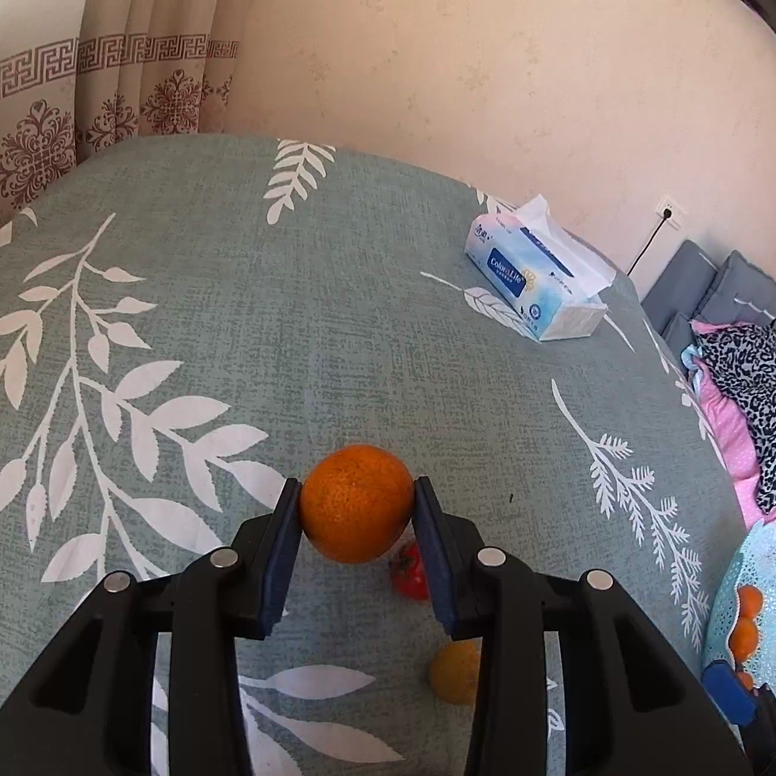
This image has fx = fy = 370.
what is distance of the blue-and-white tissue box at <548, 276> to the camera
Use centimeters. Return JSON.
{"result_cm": 25.6}
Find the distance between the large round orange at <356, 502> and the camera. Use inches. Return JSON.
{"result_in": 4.0}
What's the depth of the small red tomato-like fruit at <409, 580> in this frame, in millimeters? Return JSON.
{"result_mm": 129}
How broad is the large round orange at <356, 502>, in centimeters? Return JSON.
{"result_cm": 3.8}
